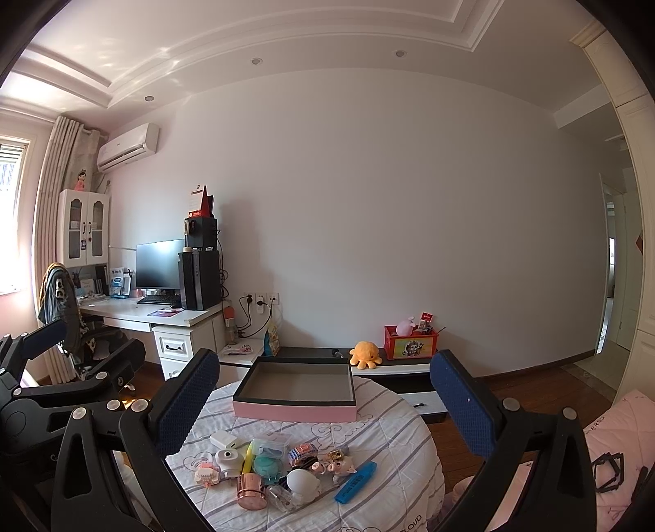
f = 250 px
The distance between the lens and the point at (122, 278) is 180.8 cm.
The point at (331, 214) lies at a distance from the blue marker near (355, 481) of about 154.9 cm.
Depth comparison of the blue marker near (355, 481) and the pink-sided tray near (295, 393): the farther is the pink-sided tray.
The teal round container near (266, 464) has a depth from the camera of 33.7 cm.
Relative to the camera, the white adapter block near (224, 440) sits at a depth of 39.9 cm.
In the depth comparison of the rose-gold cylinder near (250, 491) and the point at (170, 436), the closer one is the point at (170, 436).
